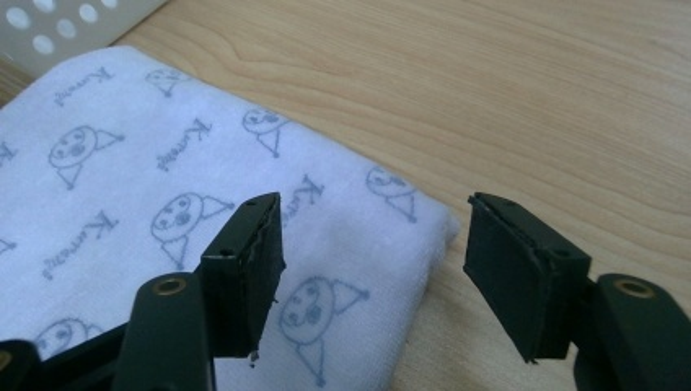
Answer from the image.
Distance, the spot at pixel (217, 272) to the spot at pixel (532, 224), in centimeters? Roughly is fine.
7

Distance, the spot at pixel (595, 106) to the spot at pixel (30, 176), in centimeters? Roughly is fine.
24

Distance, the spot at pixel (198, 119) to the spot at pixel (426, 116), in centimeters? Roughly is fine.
10

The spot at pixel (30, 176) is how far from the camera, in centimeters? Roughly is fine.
14

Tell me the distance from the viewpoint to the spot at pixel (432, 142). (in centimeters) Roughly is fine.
16

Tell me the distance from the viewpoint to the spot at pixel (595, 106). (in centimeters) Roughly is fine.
16

